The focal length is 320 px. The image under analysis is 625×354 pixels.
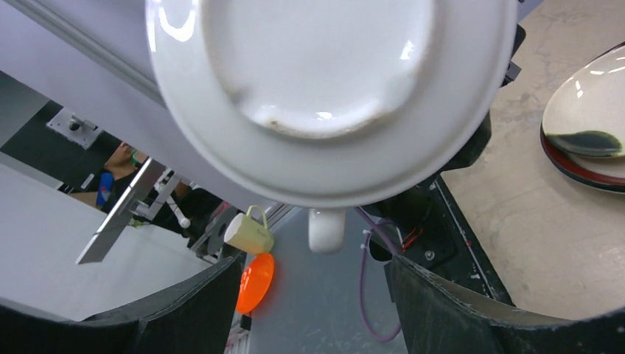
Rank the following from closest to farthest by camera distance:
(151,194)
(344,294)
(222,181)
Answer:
(344,294) → (222,181) → (151,194)

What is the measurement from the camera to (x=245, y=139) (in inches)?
3.68

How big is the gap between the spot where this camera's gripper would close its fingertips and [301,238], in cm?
63.6

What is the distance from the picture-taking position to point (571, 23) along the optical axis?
1.599ft

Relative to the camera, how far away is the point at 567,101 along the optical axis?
376mm

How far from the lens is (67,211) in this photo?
2673 millimetres

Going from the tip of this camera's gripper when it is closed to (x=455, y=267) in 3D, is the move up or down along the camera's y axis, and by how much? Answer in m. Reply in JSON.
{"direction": "down", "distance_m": 0.076}

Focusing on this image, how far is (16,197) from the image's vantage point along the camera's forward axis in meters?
2.474

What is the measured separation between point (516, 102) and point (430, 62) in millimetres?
497

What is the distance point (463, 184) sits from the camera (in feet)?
1.587

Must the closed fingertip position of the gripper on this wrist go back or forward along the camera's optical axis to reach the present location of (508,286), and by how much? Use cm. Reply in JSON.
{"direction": "forward", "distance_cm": 20.7}

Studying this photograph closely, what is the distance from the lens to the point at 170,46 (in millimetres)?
90

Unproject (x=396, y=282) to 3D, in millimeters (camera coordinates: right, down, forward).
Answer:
(33, 43, 135)

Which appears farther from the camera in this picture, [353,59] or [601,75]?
[601,75]

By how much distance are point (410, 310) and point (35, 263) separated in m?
3.060

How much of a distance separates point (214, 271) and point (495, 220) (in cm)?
39.8

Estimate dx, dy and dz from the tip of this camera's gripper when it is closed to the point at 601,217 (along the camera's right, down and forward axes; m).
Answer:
(0.289, 0.001, 0.173)

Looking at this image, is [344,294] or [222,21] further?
[344,294]

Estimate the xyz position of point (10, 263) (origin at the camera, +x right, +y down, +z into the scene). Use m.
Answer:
(-2.134, 0.571, 2.194)

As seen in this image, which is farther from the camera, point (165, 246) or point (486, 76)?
point (165, 246)

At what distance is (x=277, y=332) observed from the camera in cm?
63.2

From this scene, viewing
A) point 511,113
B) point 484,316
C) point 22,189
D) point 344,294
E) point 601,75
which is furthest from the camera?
point 22,189

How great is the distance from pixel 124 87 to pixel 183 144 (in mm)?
211

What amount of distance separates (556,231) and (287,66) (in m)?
0.383

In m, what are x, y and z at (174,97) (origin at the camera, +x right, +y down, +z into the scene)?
(-0.043, -0.025, 0.095)

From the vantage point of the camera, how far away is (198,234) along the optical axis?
166.8cm
